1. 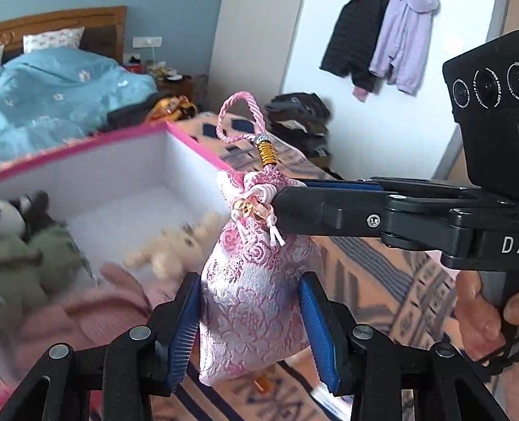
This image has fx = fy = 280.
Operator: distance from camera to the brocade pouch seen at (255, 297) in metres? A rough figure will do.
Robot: ~0.11 m
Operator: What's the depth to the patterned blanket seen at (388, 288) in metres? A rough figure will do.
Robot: ~0.36 m
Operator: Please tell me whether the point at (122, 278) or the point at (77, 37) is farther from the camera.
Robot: The point at (77, 37)
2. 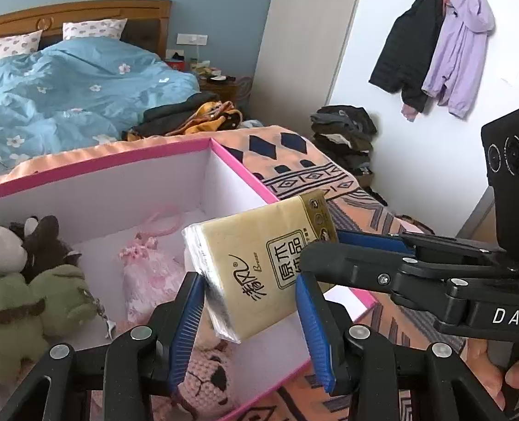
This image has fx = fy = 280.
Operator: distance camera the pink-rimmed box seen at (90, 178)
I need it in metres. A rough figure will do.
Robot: ~0.24 m
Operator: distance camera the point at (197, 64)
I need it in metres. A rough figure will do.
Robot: ~1.98 m
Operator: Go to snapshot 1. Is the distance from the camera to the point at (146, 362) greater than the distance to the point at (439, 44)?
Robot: No
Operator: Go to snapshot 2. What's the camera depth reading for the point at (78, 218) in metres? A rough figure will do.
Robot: ~0.26 m
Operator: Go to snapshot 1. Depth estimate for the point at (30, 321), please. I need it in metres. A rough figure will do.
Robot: ~0.17 m
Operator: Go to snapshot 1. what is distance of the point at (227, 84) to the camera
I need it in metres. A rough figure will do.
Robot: ~2.25 m
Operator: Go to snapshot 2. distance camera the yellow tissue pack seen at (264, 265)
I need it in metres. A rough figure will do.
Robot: ~0.12 m
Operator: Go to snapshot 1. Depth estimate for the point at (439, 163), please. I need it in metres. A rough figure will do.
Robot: ~1.28 m
